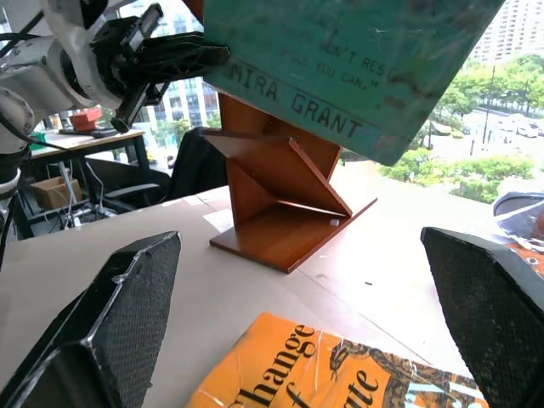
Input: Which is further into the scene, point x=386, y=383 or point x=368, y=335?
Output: point x=368, y=335
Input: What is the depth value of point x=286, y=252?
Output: 459 mm
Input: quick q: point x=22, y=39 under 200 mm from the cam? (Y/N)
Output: N
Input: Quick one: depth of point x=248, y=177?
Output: 546 mm
